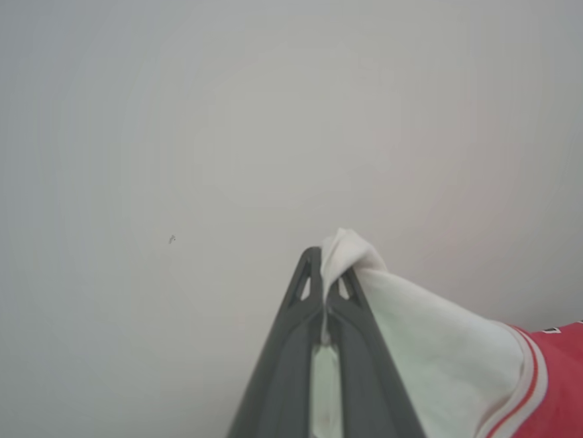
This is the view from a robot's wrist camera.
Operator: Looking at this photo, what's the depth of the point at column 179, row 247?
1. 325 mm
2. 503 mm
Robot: 1.
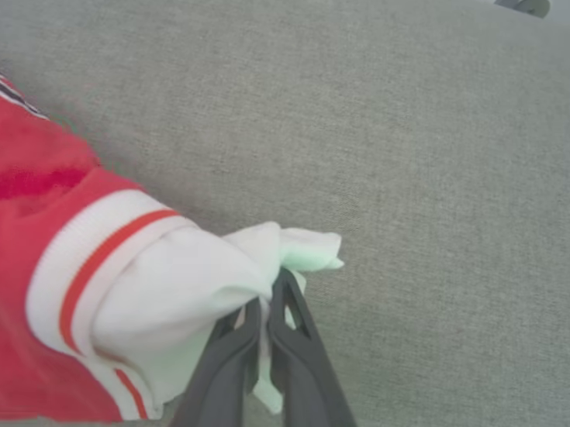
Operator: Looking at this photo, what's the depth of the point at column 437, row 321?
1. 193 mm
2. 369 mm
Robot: 1.
